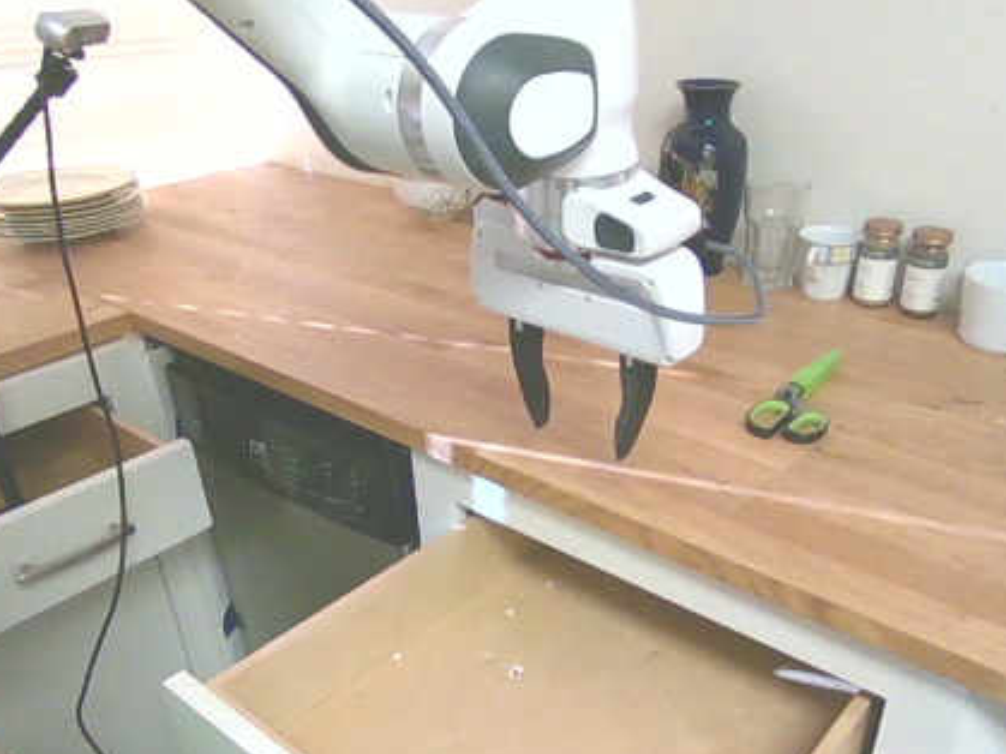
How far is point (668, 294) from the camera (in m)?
0.611
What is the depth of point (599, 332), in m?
0.672
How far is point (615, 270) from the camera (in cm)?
63.0
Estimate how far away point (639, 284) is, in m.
0.631
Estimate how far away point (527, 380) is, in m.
0.760
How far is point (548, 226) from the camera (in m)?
0.627
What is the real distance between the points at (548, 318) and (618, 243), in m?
0.108
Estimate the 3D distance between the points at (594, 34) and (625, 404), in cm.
25.1
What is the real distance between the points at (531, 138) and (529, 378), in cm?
25.0
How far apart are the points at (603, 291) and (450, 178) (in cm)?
14.7
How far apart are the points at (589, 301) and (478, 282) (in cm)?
11.2
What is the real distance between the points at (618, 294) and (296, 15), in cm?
26.1
